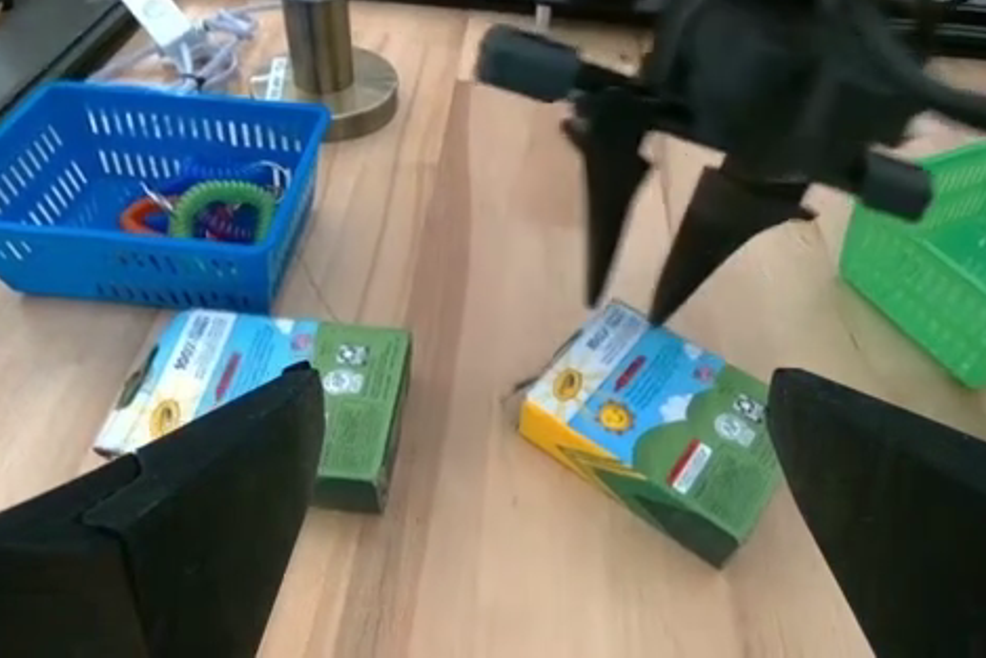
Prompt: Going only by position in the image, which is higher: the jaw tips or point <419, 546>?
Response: The jaw tips

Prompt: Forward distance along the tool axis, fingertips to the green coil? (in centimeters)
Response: 21.0 centimetres

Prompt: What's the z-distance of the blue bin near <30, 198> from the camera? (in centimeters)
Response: 33.8 centimetres

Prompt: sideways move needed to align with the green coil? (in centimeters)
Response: Left 13.5 centimetres

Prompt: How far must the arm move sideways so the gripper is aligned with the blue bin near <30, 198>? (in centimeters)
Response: Left 24.2 centimetres

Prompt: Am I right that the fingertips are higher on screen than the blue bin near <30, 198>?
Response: No

